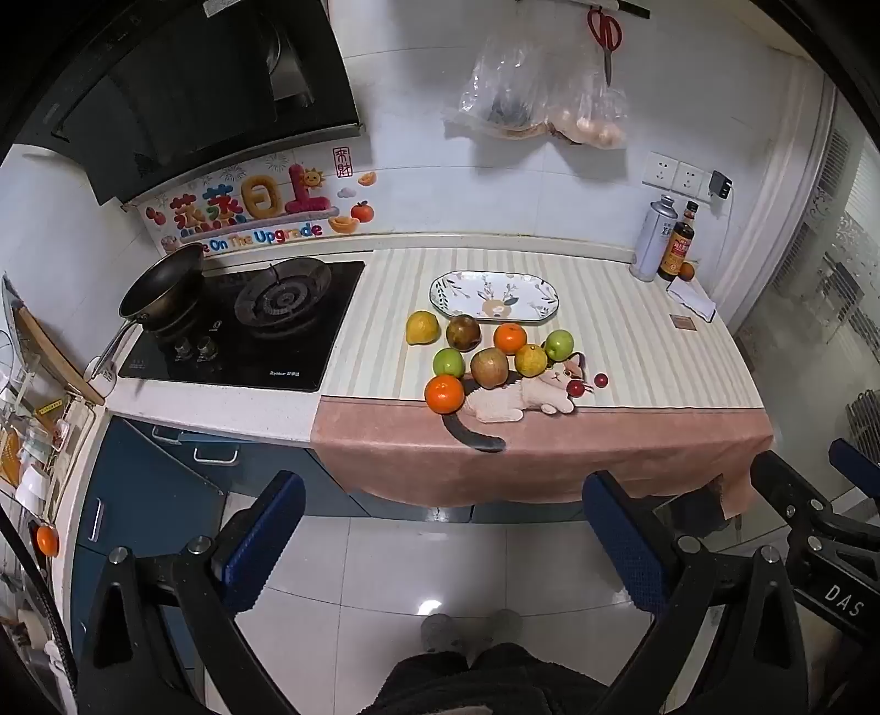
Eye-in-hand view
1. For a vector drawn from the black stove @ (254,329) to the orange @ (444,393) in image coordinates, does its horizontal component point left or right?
right
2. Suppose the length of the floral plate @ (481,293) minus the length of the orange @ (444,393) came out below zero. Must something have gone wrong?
yes
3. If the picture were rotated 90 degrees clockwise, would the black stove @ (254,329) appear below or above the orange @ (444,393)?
above
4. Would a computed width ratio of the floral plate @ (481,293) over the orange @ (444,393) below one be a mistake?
yes
